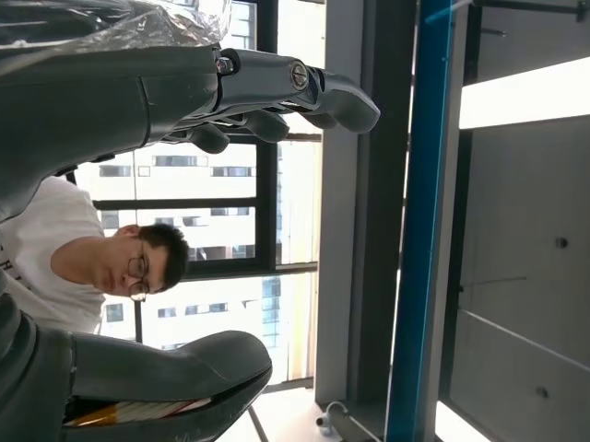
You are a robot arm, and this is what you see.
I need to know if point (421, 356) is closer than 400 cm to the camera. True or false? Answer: true
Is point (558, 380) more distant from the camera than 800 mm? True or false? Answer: true
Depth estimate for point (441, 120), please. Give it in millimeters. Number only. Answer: 1674
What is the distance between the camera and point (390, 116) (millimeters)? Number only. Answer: 2483
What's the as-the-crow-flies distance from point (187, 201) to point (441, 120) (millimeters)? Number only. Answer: 1736
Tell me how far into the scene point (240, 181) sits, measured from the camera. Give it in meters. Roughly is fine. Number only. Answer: 2.83
